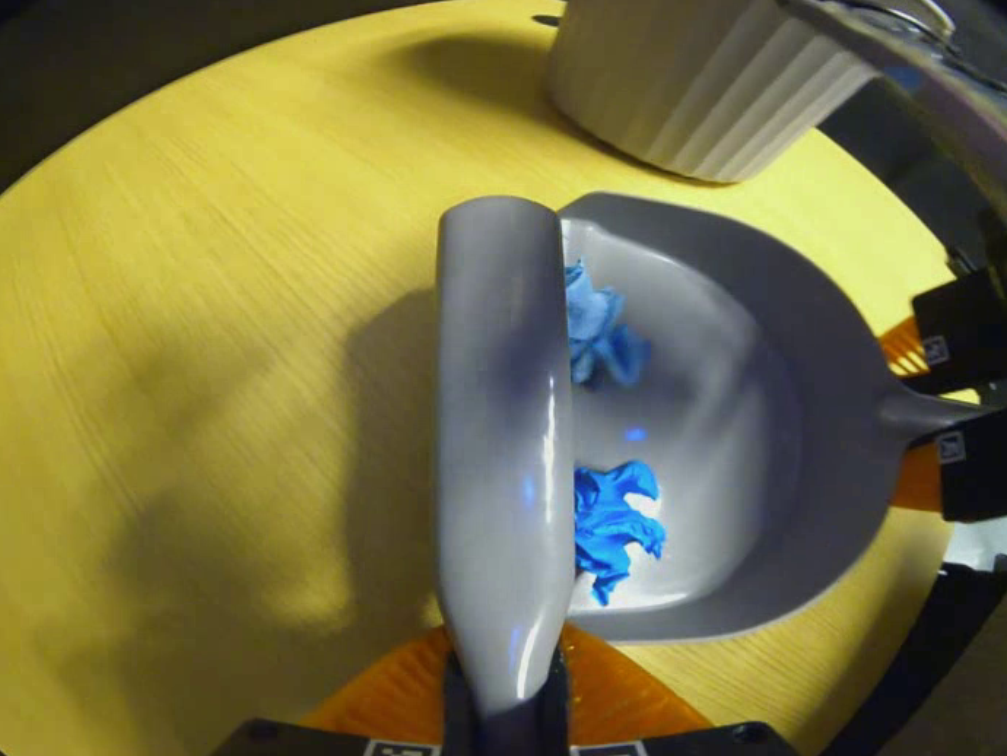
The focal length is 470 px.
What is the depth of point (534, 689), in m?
0.093
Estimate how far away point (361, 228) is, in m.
0.210
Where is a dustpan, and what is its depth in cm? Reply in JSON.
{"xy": [745, 421], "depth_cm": 20.0}
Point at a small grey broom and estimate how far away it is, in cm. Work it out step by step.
Pixel: (502, 435)
Edges: (436, 484), (570, 482)
Apparent size = √((570 − 436)² + (484 − 482)²) = 134 px
Actual size ≈ 3.1 cm
Depth = focal length × actual size / apparent size = 470 × 3.1 / 134 = 10.9 cm
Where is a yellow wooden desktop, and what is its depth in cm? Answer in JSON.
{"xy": [161, 391], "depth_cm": 17.3}
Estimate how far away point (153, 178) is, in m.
0.192
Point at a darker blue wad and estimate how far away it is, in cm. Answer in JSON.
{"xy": [613, 523], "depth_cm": 17.4}
